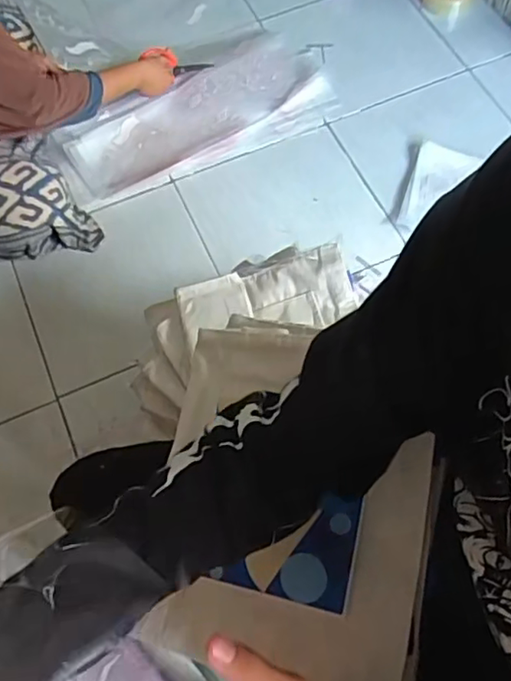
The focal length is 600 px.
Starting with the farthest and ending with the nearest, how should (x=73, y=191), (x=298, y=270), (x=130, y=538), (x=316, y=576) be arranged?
(x=73, y=191)
(x=298, y=270)
(x=316, y=576)
(x=130, y=538)

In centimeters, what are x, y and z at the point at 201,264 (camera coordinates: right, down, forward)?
(-11.9, -16.9, 133.9)

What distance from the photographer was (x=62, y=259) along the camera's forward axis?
1.310m

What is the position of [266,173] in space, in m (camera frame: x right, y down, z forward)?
(0.027, -0.382, 1.375)

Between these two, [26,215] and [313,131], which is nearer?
[26,215]

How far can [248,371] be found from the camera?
1.807 ft

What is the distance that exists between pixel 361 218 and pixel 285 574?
3.195 ft

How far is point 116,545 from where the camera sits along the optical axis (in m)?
0.351

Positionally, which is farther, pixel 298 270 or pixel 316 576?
pixel 298 270

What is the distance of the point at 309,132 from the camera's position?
1.400 m

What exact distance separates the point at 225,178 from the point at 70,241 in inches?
14.67

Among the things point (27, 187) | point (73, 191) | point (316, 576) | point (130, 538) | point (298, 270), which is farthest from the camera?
point (73, 191)

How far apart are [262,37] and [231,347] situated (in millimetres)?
1145

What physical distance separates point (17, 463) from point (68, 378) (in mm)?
347

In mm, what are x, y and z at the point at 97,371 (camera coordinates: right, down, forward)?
(-375, 75, 1431)

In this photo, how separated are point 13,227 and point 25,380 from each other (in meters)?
0.375

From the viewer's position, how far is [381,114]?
1.432m

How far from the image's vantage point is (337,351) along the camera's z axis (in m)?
0.334

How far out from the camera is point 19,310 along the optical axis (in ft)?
4.430

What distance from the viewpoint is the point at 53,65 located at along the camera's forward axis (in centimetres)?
130.2

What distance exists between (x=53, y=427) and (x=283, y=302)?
56.1 cm

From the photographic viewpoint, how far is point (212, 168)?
4.518ft

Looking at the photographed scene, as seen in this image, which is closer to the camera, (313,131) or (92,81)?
(92,81)
